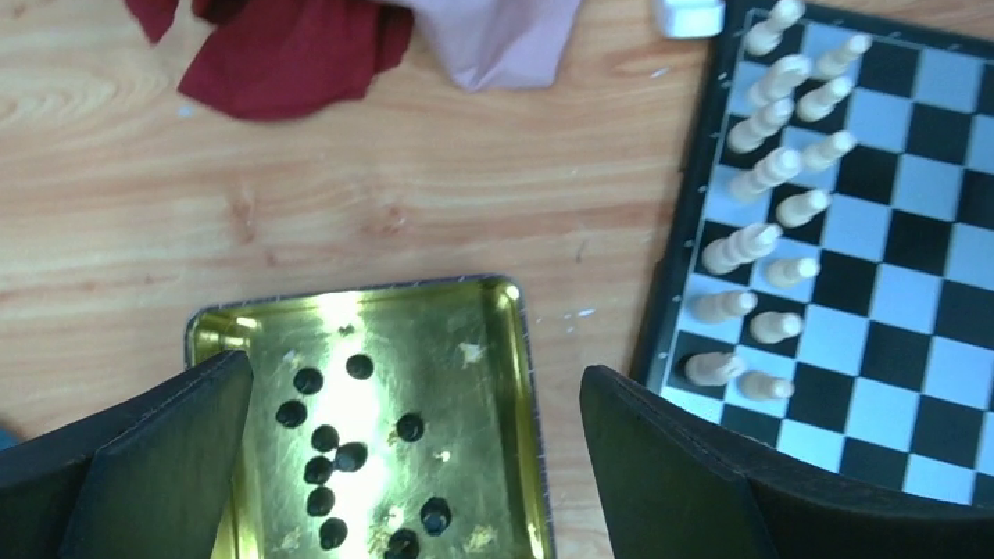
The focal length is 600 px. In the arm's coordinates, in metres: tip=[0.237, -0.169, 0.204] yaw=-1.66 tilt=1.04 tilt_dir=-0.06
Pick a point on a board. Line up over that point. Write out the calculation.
Board: at (885, 418)
Going straight down, the gripper lands at: (432, 387)
Offset right in the image ≈ 0.236 m
Offset up in the image ≈ -0.013 m
Image right, in the arm's axes = (cos(yaw), sin(yaw)) = (cos(-1.66), sin(-1.66)) = (-0.089, -0.996)
Image up, in the arm's axes = (-sin(yaw), cos(yaw)) = (0.996, -0.089)
Move = offset right × image right + offset up × image up = 0.236 × (-0.089, -0.996) + (-0.013) × (0.996, -0.089) = (-0.034, -0.234) m
Goal = tip + move = (0.237, -0.169) + (-0.034, -0.234) = (0.203, -0.403) m
Length of the move = √((-0.034)² + (-0.234)²) = 0.236 m
Lined up before the move (within 0.02 m)? 0.236 ≥ 0.02, so no
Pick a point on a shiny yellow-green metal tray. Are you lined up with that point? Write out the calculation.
Shiny yellow-green metal tray: at (386, 529)
Going straight down, the gripper lands at: (432, 387)
Offset right in the image ≈ -0.024 m
Offset up in the image ≈ -0.077 m
Image right, in the arm's axes = (cos(yaw), sin(yaw)) = (cos(-1.66), sin(-1.66)) = (-0.089, -0.996)
Image up, in the arm's axes = (-sin(yaw), cos(yaw)) = (0.996, -0.089)
Move = offset right × image right + offset up × image up = -0.024 × (-0.089, -0.996) + (-0.077) × (0.996, -0.089) = (-0.075, 0.031) m
Goal = tip + move = (0.237, -0.169) + (-0.075, 0.031) = (0.162, -0.138) m
Length of the move = √((-0.075)² + 0.031²) = 0.081 m
Lined up (within 0.02 m)? 0.081 ≥ 0.02, so no
